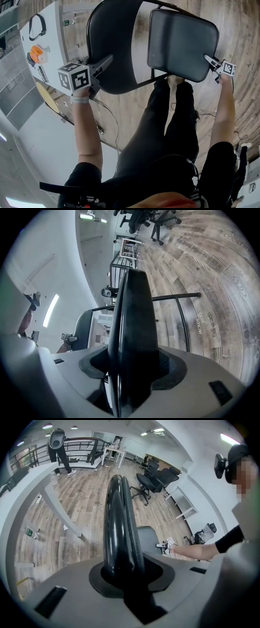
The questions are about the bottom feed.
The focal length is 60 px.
Question: Estimate the distance between the camera and the point at [145, 492]. In meters, please. Tell me briefly.
Answer: Maybe 1.51 m.

Question: Which has more distance from the camera: the point at [89, 470] or the backrest at [166, 477]? Answer in a sentence.
Answer: It would be the point at [89, 470].

Question: State how much farther from the camera the point at [79, 550] is than the point at [122, 541]. In meters, please. Tell me briefly.
Answer: About 0.49 m further away.

